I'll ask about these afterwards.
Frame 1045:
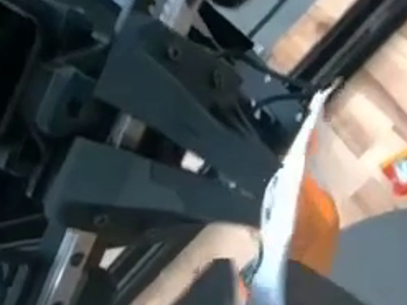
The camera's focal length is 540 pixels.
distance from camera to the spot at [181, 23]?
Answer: Estimated at 0.193 m.
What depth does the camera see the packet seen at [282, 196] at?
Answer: 0.105 m or so.
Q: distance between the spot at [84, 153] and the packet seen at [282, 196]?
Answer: Estimated: 0.081 m.
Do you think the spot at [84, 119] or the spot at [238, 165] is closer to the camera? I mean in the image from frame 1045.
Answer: The spot at [238, 165] sits closer.
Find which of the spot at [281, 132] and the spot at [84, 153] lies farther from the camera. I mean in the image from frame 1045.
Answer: The spot at [281, 132] sits farther back.
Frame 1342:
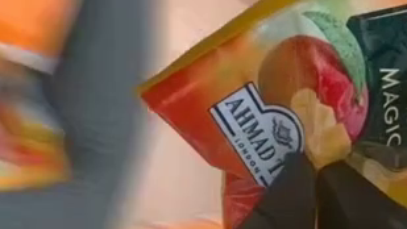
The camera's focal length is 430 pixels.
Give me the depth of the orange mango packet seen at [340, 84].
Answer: Roughly 0.094 m.
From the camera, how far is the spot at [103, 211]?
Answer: Approximately 0.167 m.
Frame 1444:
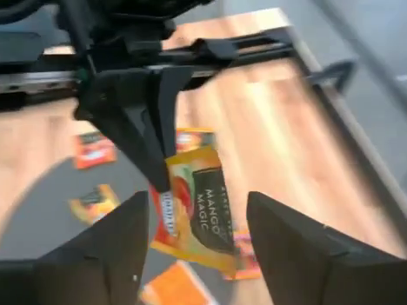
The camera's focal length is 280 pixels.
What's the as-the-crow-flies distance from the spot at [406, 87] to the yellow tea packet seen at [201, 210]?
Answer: Around 1.960 m, point to point.
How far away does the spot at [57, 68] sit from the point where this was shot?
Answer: Roughly 0.153 m from the viewpoint.
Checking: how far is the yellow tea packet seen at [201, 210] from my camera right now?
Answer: That's 0.157 m.
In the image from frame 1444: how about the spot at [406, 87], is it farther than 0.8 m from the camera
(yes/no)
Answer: yes
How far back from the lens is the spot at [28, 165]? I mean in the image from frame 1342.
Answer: Depth: 0.168 m.
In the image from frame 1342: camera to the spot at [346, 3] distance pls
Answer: Maybe 0.090 m.
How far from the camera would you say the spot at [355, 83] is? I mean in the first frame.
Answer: I'd estimate 0.579 m.
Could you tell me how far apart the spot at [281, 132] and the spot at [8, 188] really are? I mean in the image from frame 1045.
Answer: Looks like 0.935 m.
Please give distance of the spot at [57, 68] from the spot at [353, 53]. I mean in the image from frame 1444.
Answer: That's roughly 2.067 m.
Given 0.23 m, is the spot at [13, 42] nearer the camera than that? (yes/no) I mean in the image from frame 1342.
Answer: yes
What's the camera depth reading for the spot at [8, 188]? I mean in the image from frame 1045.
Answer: 1.331 m.
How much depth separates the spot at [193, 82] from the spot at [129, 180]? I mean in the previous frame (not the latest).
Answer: The spot at [129, 180] is 0.061 m farther back.
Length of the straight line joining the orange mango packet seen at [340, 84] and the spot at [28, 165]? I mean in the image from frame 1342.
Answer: About 0.123 m.
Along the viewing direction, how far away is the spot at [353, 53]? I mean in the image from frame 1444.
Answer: The spot at [353, 53] sits about 1.863 m away.
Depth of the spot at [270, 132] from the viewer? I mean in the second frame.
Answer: Close to 0.101 m.
